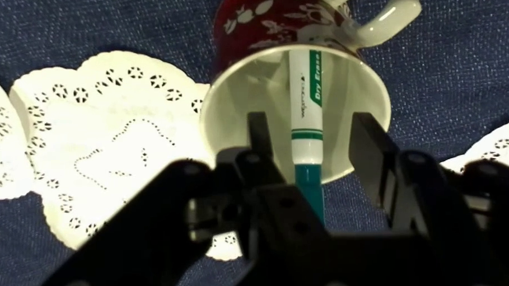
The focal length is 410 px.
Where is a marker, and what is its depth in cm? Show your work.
Location: (306, 58)
Endpoints: (291, 137), (322, 136)
Size in the image = √((322 − 291)² + (137 − 136)²) = 31 px
Real size ≈ 1.6 cm
Distance = focal length × real size ÷ size in the image = 410 × 1.6 ÷ 31 = 21.2 cm
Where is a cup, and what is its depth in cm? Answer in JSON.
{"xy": [283, 12], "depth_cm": 19.9}
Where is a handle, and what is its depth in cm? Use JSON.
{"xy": [368, 34], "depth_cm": 17.7}
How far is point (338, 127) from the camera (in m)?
0.228
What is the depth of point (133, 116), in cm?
31.4
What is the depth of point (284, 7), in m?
0.204
